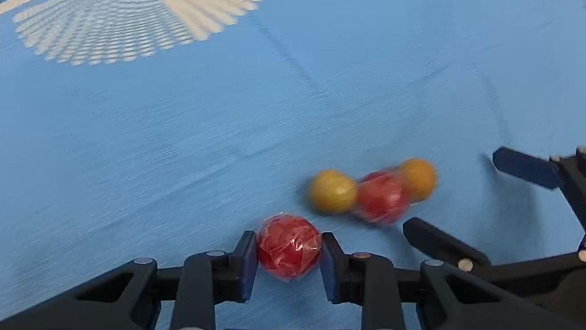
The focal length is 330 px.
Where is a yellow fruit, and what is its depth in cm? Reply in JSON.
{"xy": [333, 192], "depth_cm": 17.1}
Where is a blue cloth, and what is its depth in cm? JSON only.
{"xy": [165, 138], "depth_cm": 18.9}
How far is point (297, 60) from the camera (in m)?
0.238
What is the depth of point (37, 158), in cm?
16.9
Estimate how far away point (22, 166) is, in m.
0.164
